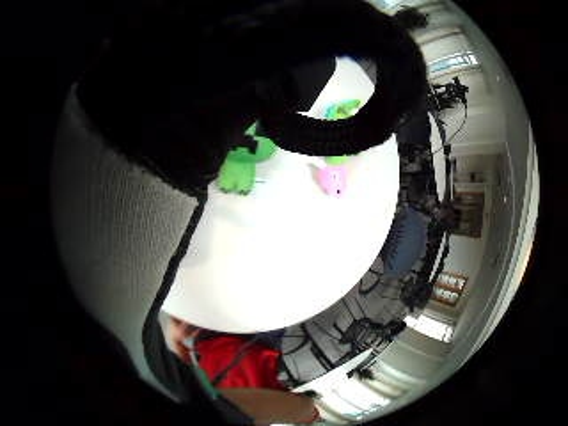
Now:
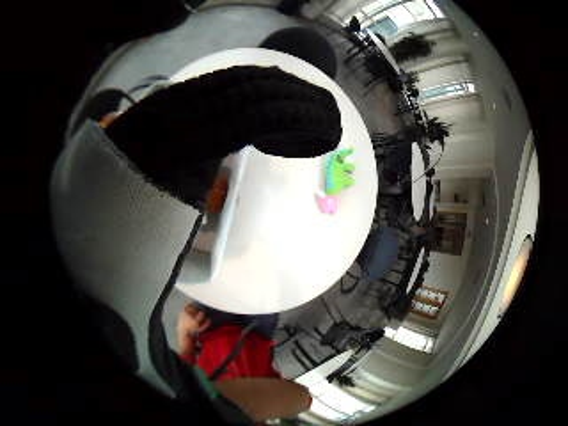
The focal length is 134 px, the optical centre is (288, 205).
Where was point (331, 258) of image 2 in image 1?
[345, 256]
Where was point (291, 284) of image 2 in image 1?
[286, 298]
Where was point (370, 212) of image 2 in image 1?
[395, 187]
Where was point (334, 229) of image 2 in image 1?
[348, 213]
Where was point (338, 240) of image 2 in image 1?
[354, 229]
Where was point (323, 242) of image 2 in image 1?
[332, 233]
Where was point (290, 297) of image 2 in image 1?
[285, 315]
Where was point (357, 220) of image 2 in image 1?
[380, 199]
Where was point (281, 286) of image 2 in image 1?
[269, 301]
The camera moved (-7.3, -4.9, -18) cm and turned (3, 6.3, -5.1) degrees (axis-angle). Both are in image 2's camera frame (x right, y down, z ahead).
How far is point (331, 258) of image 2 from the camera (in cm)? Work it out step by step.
Same point in image 1: (345, 256)
Lens distortion: small
With the camera's turn undone = (345, 256) rotated by (-3, -6.3, 5.1) degrees = (324, 266)
Parallax in y = 266 - 258 = 8 px, too small to triangulate
Depth ≈ 54.2 cm
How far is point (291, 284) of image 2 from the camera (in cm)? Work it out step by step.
Same point in image 1: (286, 298)
Lens distortion: too large to triangulate
Depth ≈ 46.3 cm
